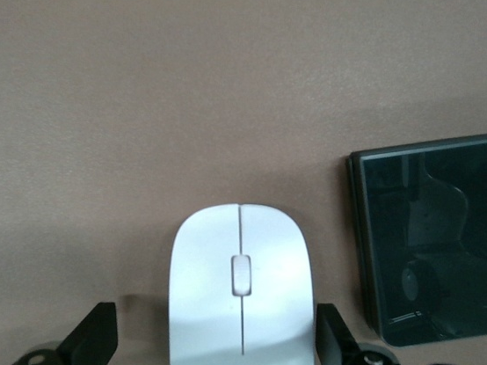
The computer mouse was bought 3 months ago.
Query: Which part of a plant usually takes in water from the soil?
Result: The roots
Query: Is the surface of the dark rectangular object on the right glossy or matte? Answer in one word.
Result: Glossy
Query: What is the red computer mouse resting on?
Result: The mouse is white, not red, and it is resting on a plain brownish surface.
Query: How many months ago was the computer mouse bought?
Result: The computer mouse was bought 3 months ago.
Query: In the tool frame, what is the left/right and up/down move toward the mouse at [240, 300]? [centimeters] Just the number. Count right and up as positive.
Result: [1.1, 2.7]
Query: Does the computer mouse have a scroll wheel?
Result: Yes, it does.
